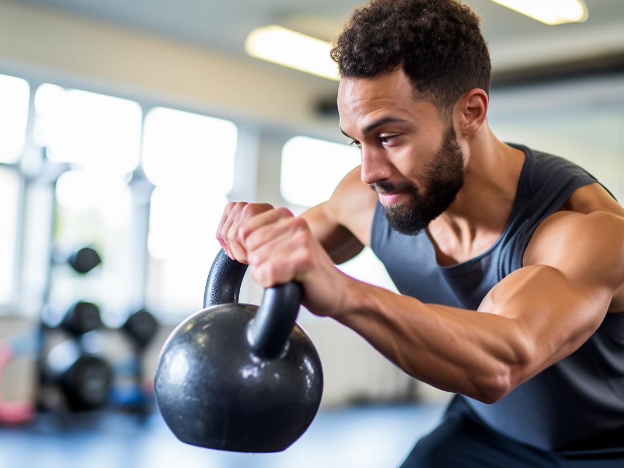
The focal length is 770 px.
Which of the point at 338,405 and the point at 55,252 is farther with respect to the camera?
the point at 338,405

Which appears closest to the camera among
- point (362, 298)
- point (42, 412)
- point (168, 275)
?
point (362, 298)

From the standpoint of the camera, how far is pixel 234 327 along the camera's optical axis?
107 centimetres

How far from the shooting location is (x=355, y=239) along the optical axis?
201cm

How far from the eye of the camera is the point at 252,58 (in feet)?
20.9

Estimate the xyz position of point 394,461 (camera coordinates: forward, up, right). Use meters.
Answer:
(4.47, -1.31, 0.48)

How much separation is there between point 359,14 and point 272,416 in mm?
763

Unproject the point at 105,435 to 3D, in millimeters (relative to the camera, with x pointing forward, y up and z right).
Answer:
(4802, -1255, -1283)

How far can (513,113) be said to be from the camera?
19.9 ft

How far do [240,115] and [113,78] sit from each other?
1.20m

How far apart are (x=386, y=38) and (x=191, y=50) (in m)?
5.07

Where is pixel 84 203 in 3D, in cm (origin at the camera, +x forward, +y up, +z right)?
(572, 23, -169)

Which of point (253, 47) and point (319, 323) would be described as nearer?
point (253, 47)

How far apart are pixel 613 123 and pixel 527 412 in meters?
4.31

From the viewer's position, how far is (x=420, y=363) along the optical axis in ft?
3.30

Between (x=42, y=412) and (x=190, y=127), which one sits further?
(x=190, y=127)

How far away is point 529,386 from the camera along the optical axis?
5.24 ft

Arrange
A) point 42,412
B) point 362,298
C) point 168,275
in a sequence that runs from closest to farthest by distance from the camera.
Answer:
point 362,298, point 42,412, point 168,275

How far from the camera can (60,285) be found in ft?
19.9

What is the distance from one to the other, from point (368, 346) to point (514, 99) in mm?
2526

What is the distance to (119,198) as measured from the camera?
5.93m

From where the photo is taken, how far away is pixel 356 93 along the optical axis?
1.28 metres

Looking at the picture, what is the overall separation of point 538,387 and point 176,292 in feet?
16.5
